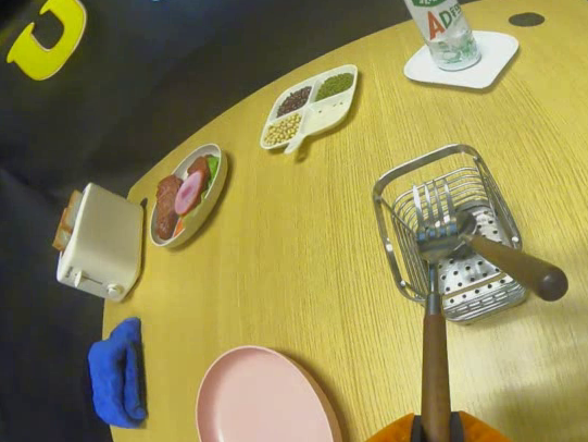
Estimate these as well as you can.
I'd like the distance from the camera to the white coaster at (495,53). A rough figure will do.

0.34 m

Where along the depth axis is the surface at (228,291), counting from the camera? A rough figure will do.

0.43 m

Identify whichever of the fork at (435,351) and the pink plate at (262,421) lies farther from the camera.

the pink plate

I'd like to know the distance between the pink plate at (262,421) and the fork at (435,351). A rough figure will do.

0.25 m

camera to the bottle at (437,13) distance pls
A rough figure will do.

0.30 m

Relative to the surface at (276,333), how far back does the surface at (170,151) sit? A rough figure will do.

0.54 m

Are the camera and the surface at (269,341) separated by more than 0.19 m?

yes

